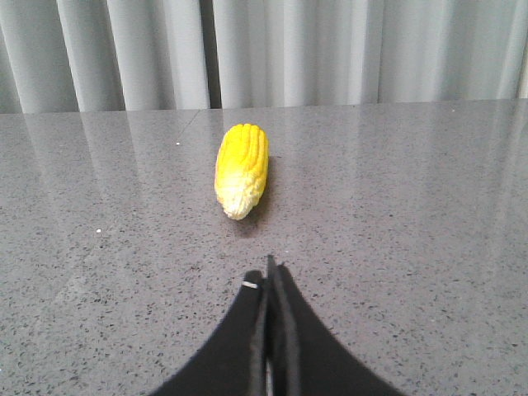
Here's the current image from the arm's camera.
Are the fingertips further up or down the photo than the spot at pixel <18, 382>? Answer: up
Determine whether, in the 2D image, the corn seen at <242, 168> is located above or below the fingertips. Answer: above
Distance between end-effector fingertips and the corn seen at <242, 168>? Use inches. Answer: 9.0 inches
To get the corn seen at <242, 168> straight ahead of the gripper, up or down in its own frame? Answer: down
